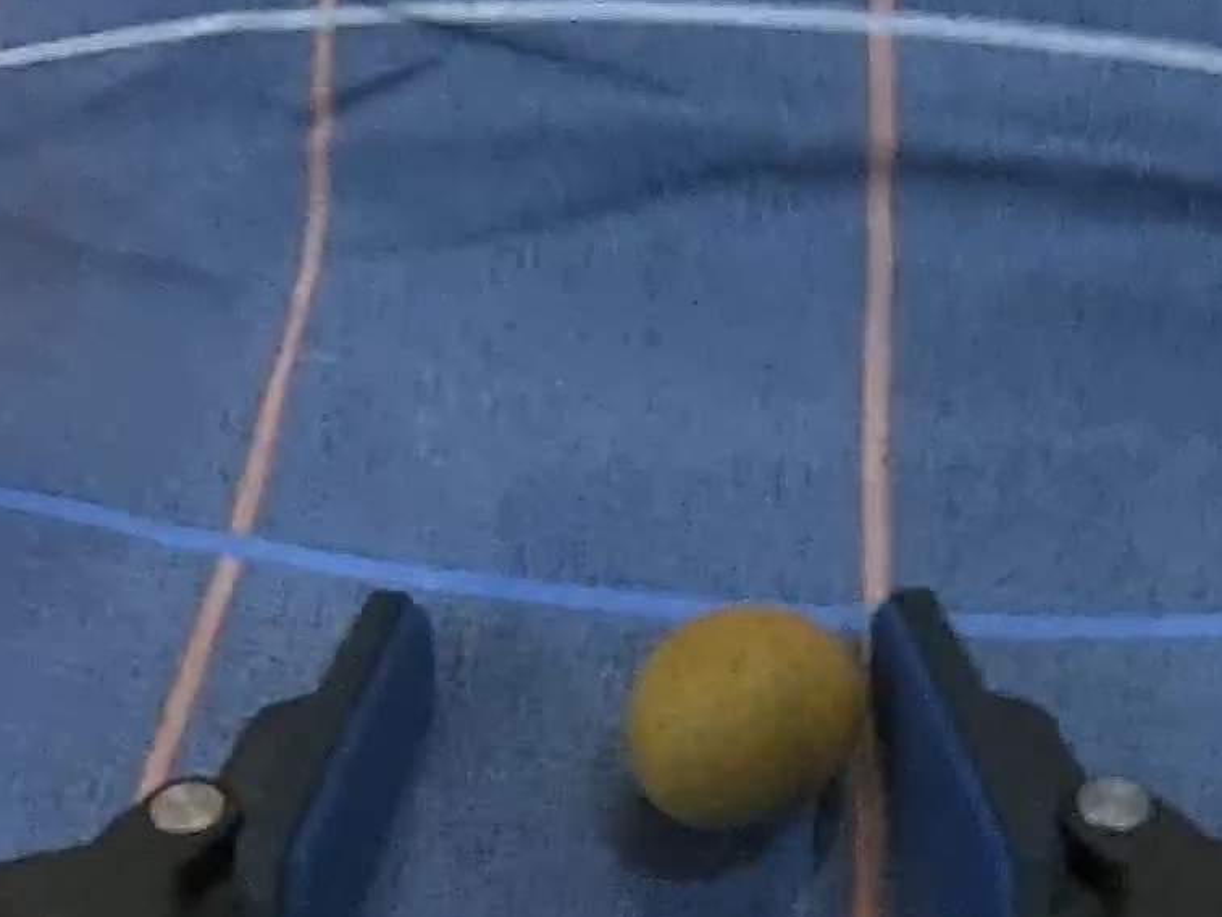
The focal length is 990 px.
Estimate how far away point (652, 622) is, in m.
0.124
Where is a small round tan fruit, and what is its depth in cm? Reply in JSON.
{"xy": [748, 707], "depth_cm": 9.9}
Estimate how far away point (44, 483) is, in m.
0.139
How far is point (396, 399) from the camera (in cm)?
14.3
